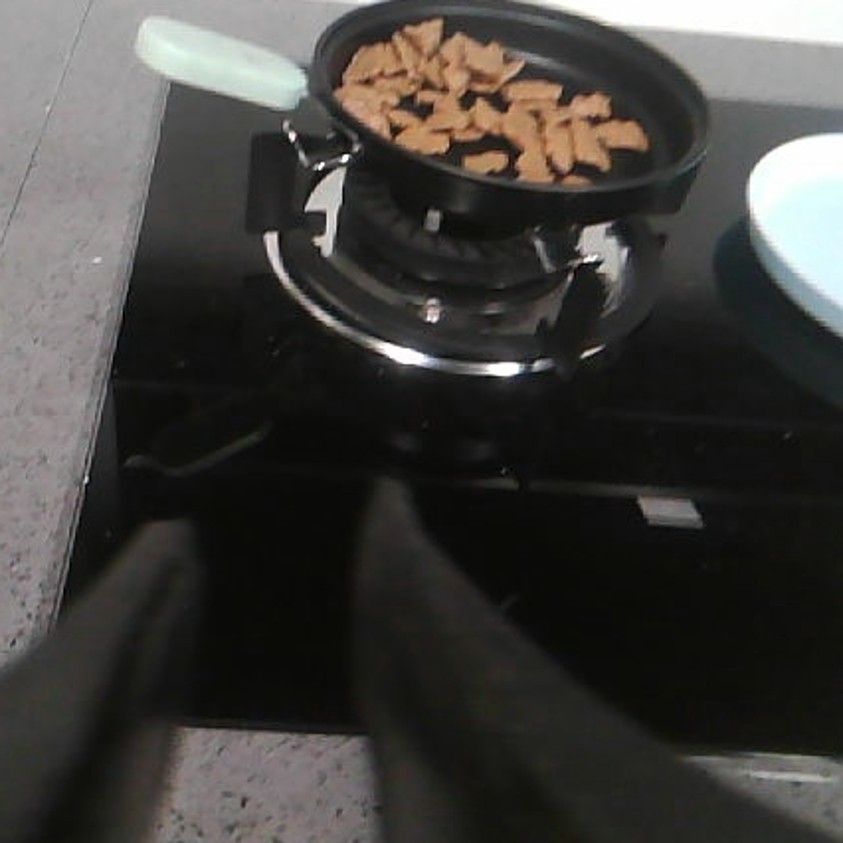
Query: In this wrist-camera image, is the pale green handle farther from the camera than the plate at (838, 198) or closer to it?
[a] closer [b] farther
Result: [a]
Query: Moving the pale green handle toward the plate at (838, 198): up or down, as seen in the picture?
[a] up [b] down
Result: [b]
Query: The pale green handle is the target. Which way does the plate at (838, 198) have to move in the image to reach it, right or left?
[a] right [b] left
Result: [b]
